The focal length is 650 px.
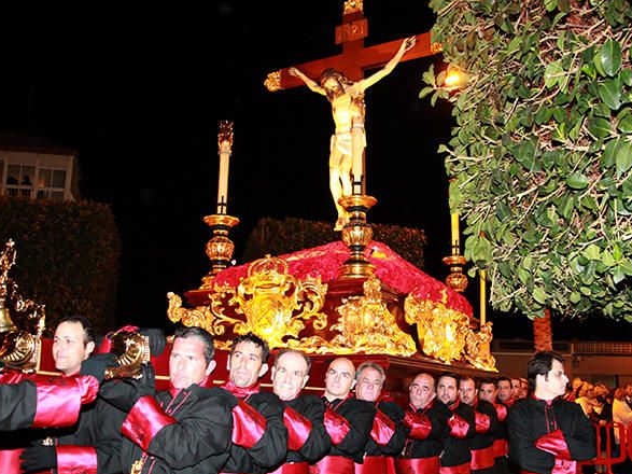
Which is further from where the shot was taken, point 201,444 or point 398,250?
point 398,250

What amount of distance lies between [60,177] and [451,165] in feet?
87.2

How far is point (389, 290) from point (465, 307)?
7.51 feet

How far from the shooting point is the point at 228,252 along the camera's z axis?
8014mm

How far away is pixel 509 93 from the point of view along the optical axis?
2.15 metres

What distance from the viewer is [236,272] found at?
287 inches

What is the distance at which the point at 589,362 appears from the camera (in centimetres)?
4022

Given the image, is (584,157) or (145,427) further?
(145,427)

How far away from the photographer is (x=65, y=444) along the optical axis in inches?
169

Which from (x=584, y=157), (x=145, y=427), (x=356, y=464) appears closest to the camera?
(x=584, y=157)

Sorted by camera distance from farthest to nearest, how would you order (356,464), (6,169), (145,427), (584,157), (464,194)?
(6,169), (356,464), (145,427), (464,194), (584,157)

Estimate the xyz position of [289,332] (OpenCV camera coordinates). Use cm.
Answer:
(-25, 91, 616)

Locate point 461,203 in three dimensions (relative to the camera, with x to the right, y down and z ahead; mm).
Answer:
(569, -132, 2515)

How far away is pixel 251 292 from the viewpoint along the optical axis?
20.8 ft

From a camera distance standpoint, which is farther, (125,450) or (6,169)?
(6,169)

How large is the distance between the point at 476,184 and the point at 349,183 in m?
5.20

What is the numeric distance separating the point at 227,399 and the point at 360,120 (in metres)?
4.70

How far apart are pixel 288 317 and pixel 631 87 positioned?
185 inches

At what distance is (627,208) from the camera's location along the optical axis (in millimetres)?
1935

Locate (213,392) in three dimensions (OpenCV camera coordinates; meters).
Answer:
(-0.54, 0.83, 3.44)

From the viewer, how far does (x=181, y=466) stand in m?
3.09

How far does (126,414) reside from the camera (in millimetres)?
3903

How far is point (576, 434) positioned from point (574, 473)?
286 mm
